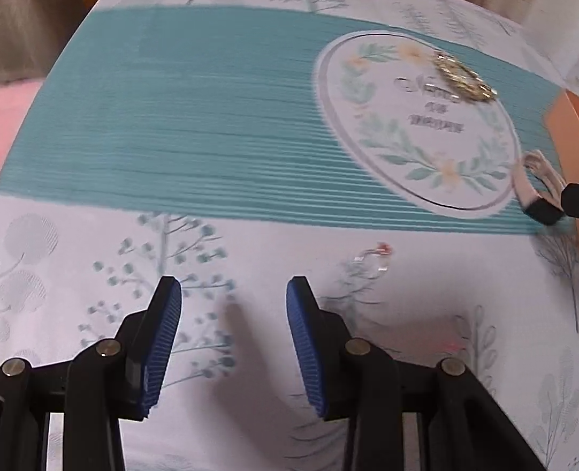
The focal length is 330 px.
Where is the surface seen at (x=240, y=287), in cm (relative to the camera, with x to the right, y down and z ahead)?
(-2.5, 2.7, 16.9)

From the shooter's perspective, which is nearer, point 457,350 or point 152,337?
point 152,337

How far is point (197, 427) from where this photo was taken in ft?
0.458

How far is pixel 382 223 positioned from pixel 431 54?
208mm

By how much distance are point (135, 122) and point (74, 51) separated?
129mm

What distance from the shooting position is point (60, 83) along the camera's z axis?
20.3cm

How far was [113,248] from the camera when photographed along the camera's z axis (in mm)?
165

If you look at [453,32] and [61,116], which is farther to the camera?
[453,32]

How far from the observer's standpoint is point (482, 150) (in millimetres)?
234

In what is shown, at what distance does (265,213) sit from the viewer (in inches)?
7.32

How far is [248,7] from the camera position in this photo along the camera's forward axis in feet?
0.871

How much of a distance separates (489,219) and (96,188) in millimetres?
269

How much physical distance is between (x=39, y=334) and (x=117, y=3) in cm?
33.3

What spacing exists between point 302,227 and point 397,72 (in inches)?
6.94

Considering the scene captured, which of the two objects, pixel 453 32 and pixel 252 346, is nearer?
pixel 252 346

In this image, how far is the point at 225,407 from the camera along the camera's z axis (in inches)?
5.75

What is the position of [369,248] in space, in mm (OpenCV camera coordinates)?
(47, 8, 188)

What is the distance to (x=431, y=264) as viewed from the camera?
0.190 m

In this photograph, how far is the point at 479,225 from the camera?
8.12 inches

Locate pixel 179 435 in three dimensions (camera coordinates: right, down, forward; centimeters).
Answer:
(-4.9, 10.3, 13.6)

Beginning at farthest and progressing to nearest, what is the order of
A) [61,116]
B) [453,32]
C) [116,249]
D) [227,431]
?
[453,32], [61,116], [116,249], [227,431]

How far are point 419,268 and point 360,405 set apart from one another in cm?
14.1

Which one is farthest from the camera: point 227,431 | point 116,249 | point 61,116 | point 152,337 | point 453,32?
point 453,32
